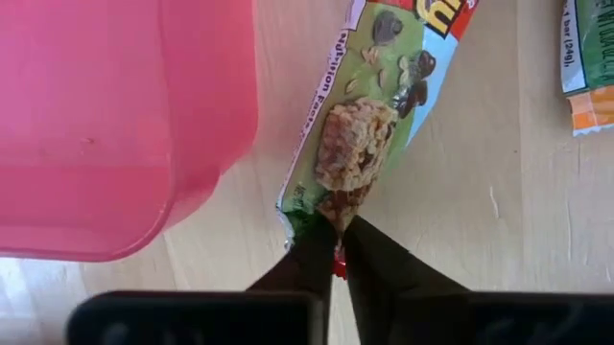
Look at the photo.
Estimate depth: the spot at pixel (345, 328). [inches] The depth of the spot at pixel (345, 328) is 5.7 in.
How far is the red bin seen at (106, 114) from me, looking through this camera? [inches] The red bin seen at (106, 114) is at a depth of 5.2 in.
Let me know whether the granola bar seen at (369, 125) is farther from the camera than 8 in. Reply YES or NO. NO
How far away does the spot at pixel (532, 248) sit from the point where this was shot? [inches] The spot at pixel (532, 248) has a depth from the camera of 5.0 in.
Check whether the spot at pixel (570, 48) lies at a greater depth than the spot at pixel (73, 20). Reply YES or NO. NO
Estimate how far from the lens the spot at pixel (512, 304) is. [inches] From the lens, the spot at pixel (512, 304) is about 1.3 in away.
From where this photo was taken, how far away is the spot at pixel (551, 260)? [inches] Seen from the camera, the spot at pixel (551, 260) lies at a depth of 5.0 in.
